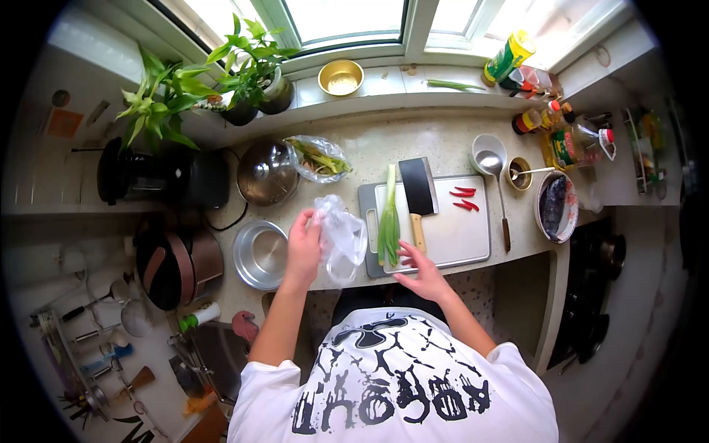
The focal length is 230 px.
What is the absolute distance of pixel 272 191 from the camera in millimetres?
719

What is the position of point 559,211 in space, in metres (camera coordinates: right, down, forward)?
(0.791, -0.017, 0.574)

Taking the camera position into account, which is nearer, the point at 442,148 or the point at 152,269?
the point at 152,269

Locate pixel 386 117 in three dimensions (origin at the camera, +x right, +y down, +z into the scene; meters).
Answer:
(0.123, -0.315, 0.669)

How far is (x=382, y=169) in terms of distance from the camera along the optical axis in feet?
2.276

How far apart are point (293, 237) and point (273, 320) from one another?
6.34 inches

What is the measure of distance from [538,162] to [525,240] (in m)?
0.309

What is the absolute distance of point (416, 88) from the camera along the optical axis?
0.536 metres

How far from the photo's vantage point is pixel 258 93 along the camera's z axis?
419mm

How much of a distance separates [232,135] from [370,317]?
2.245 feet

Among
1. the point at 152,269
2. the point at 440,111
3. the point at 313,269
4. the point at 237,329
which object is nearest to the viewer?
the point at 313,269

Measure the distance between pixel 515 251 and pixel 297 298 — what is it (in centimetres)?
74.7

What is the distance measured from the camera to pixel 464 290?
1433mm

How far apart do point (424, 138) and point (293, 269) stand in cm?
58.0

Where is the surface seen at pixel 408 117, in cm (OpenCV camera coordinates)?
(19.6, -31.9, 67.1)

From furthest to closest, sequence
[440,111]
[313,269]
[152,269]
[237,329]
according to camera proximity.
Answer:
[237,329] > [440,111] > [152,269] > [313,269]

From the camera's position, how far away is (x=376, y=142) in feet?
2.316

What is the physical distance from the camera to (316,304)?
1.504 m

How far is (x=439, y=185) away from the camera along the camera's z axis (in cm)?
67.3

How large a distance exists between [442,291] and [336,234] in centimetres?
26.6

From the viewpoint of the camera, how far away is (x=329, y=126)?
68.8 centimetres

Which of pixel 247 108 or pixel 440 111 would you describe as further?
pixel 440 111
